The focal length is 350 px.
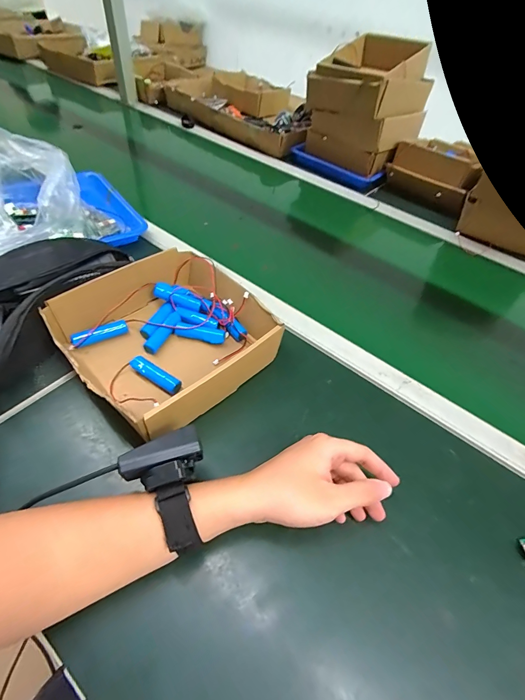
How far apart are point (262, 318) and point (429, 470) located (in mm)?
265

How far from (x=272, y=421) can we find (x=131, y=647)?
231 millimetres

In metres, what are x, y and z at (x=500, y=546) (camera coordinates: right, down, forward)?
(0.231, 0.191, 0.336)

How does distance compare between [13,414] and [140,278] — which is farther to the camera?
[140,278]

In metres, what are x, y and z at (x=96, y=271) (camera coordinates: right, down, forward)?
(-0.216, -0.102, 0.451)

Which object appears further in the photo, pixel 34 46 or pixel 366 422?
pixel 34 46

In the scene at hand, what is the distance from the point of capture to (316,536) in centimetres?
32.7

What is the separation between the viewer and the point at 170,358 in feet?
1.484

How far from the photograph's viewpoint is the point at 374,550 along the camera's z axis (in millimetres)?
324

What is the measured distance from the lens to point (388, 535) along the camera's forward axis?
13.18 inches

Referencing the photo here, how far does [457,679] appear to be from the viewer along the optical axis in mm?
271

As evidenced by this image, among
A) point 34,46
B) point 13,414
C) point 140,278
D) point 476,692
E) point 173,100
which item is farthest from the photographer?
point 34,46

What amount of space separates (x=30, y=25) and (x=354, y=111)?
5.286ft

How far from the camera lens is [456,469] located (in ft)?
1.262

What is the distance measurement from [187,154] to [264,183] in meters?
0.291

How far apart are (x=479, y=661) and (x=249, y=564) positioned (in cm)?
19.7

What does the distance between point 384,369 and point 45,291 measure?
17.20 inches

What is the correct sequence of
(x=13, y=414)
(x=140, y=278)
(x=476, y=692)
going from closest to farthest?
1. (x=476, y=692)
2. (x=13, y=414)
3. (x=140, y=278)

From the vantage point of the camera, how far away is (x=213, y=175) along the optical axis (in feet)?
3.517

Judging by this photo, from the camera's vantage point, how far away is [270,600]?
0.294 meters

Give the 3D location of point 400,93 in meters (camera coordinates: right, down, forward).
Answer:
(0.300, -0.558, 0.754)

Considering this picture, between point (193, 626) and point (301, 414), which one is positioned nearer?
point (193, 626)

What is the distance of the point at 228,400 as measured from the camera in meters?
0.417
